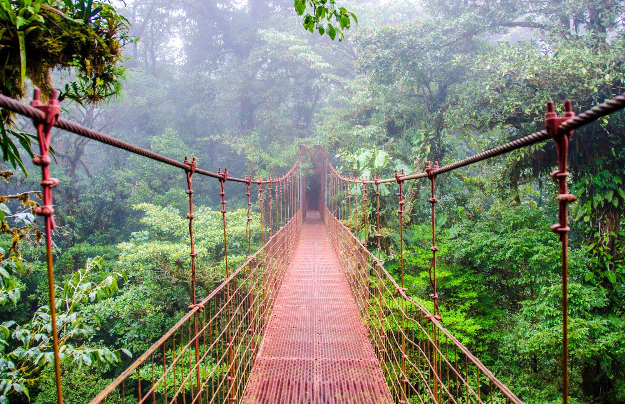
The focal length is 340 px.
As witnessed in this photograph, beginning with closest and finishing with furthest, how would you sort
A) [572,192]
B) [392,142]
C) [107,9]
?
[107,9]
[572,192]
[392,142]

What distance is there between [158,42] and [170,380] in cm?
1570

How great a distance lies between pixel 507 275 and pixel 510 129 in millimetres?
2362

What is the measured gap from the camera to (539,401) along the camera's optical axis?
3816 millimetres

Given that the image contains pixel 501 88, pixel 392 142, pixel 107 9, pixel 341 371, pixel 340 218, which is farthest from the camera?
pixel 340 218

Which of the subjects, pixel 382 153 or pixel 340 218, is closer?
pixel 382 153

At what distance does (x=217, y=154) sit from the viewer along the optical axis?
48.0 feet

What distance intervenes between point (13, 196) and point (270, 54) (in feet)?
34.4

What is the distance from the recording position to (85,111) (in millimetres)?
12250

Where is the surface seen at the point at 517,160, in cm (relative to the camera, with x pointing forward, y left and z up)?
(446, -268, 54)

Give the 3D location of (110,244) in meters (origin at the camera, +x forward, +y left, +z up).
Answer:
(9.66, 5.71, -1.21)

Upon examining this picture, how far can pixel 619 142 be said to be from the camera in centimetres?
394

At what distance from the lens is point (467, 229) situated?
5.46 metres

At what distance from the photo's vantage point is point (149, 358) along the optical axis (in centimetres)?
561

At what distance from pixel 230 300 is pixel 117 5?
17979 millimetres

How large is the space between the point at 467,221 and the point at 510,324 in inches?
63.4

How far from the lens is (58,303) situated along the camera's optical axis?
2.51m

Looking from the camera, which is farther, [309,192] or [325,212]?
[309,192]

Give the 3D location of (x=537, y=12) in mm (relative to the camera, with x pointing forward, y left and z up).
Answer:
(5871, -3857, 3250)

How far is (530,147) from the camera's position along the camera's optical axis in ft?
14.5

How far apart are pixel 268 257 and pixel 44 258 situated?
25.8 feet

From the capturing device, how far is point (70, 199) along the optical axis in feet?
31.5

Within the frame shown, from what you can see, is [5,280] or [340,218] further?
[340,218]
